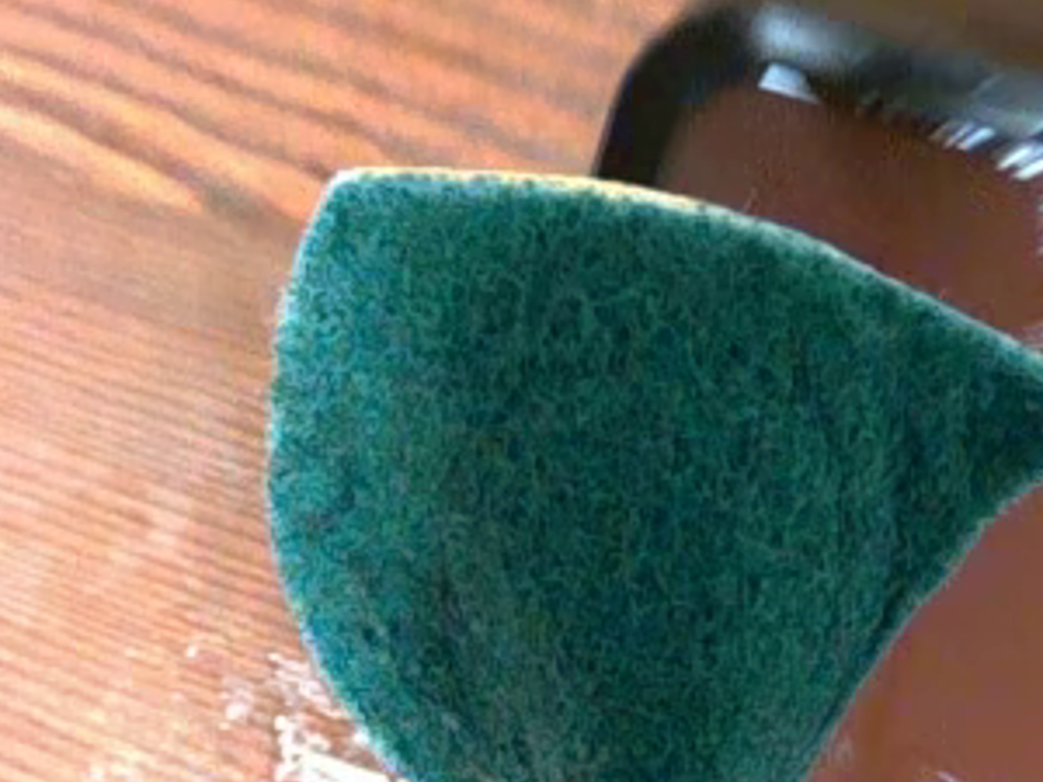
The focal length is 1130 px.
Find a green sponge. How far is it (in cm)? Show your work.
Position in the image: (651, 443)
Edge pixels: (273, 404), (821, 741)
Size in the image = √((821 - 273)² + (741 - 404)²) = 643 px
Real size ≈ 5.4 cm
Distance = focal length · real size / size in the image = 1130 · 5.4 / 643 = 9.5 cm
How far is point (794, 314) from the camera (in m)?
0.091
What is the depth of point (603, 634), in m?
0.088
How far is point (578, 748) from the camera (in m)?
0.087
